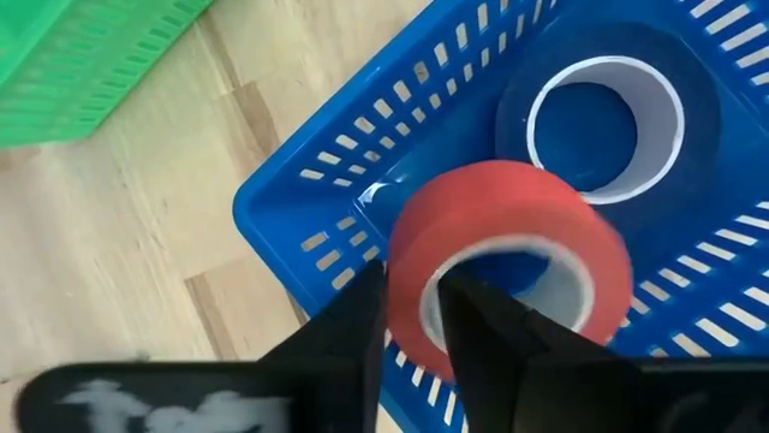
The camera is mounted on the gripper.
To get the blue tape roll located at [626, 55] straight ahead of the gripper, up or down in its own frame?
up

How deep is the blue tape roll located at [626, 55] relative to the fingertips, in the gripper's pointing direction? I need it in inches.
~1.3 inches

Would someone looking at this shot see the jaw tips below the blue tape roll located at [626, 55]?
yes

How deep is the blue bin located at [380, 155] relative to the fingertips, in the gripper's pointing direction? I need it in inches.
~1.6 inches

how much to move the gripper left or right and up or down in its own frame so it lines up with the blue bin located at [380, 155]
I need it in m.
left 0.012 meters / up 0.027 meters

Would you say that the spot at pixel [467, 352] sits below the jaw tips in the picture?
yes

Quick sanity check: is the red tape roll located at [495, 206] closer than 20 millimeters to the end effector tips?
no

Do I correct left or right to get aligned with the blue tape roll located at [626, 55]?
right

